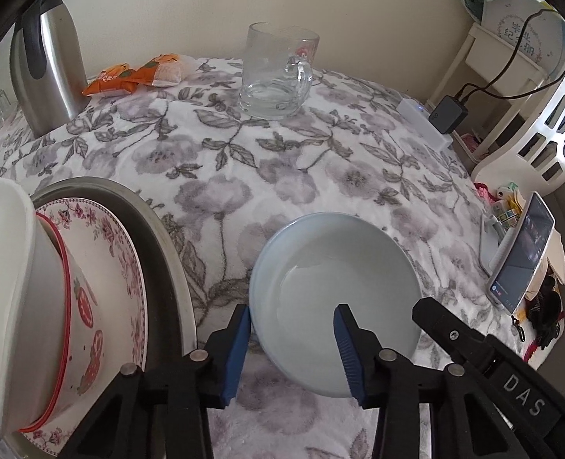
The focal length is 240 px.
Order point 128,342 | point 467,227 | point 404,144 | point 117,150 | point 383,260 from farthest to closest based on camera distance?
point 404,144, point 467,227, point 117,150, point 383,260, point 128,342

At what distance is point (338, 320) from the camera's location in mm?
107

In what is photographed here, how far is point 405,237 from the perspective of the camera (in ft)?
0.74

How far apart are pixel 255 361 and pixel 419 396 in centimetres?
11.8

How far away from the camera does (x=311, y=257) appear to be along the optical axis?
0.17 metres

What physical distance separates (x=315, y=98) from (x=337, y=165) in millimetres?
151

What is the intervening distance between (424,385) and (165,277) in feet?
0.42

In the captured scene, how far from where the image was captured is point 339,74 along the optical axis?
0.41 metres

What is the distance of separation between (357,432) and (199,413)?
0.15 m

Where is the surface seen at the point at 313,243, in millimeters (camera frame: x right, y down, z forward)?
(21, 9, 161)

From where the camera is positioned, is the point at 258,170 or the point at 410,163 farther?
the point at 410,163

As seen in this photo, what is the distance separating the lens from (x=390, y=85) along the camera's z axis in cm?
46.4

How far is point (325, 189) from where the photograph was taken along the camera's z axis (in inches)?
9.21

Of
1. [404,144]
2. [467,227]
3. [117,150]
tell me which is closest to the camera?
[117,150]

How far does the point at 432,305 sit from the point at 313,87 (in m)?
0.36

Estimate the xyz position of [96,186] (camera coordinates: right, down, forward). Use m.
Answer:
(-0.136, -0.035, 0.135)

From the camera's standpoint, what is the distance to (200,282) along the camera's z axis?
0.552ft

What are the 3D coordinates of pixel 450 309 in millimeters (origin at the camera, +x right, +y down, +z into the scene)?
(175, 80, 194)

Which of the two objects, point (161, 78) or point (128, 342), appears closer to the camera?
point (128, 342)

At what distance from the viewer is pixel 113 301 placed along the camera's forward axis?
0.411 feet

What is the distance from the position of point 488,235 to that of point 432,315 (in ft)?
0.90

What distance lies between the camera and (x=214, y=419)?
12.1 centimetres

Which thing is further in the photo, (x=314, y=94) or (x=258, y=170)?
(x=314, y=94)
